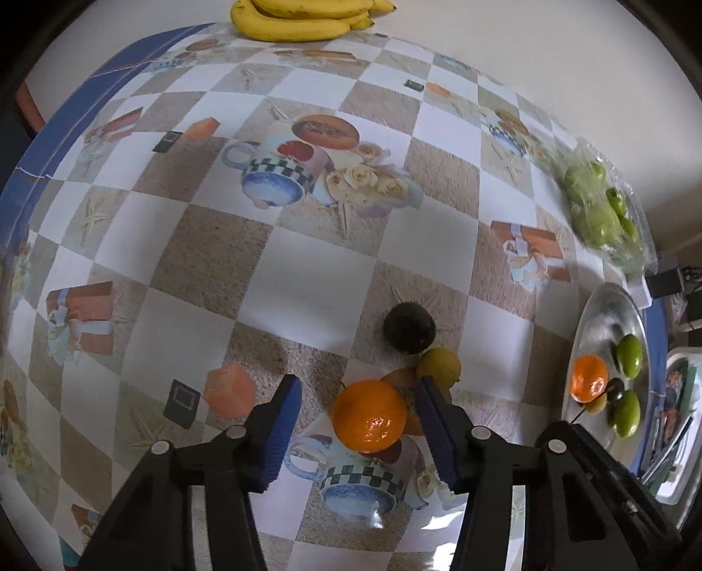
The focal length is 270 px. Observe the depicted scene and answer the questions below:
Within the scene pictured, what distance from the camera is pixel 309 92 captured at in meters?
0.183

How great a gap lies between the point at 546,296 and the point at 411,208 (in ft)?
0.445

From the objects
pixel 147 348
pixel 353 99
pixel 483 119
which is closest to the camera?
pixel 147 348

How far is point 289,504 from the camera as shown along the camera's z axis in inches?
4.87

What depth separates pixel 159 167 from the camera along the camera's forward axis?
14.7cm

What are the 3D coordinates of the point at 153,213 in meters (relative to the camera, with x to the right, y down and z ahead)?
(-0.142, -0.067, 0.141)

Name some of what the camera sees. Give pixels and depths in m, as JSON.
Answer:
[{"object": "small yellow-brown fruit", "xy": [439, 368], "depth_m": 0.134}, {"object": "table", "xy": [307, 281], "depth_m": 0.153}, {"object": "dark round fruit", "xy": [409, 327], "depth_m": 0.136}, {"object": "mandarin", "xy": [369, 416], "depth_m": 0.115}]

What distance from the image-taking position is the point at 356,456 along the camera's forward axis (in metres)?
0.137

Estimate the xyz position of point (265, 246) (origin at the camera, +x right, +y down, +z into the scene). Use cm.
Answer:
(-5.4, -3.8, 15.2)

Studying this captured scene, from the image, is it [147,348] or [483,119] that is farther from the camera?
[483,119]

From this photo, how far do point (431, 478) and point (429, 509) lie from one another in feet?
0.082

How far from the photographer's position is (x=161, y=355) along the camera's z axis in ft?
0.418

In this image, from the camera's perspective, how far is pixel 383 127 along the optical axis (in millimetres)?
187

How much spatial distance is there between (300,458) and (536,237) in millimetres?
251

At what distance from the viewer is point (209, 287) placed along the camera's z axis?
141mm

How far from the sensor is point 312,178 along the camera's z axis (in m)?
0.165

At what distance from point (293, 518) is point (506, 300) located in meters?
0.205

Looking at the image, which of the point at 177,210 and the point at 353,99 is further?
the point at 353,99
